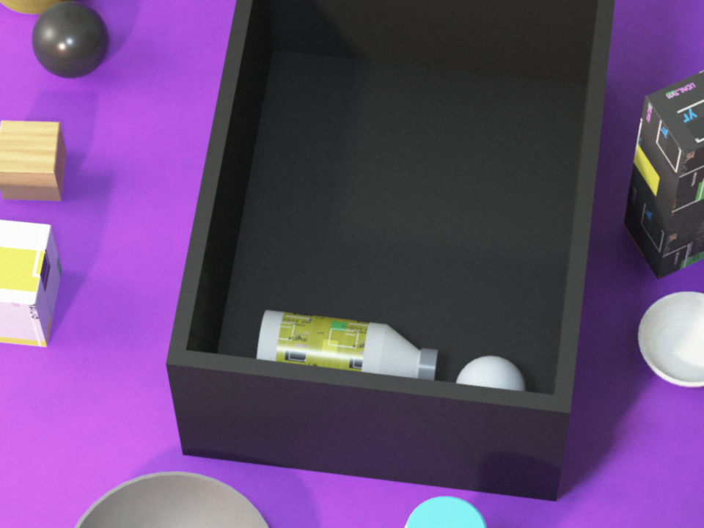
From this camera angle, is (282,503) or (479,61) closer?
(282,503)

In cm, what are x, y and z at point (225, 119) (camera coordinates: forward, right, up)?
(191.3, -9.9, 11.2)

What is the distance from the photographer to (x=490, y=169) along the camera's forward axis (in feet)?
6.830

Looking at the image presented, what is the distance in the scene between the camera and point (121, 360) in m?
2.006

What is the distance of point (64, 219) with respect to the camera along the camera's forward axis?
206.8 cm

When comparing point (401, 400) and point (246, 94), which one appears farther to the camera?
point (246, 94)

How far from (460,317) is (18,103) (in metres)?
0.431

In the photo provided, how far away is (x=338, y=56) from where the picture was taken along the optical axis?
2.135m

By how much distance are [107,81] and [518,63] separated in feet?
1.169

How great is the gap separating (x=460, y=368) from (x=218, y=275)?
21.3cm

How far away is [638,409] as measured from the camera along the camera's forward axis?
6.494ft

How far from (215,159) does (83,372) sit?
0.229m

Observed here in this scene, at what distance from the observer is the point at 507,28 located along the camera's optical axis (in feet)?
6.755

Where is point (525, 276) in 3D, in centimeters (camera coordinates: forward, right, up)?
(203.3, 14.4, -1.1)

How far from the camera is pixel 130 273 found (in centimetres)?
204.3

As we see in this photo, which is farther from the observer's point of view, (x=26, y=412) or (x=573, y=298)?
(x=26, y=412)

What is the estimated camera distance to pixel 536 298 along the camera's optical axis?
202.4cm
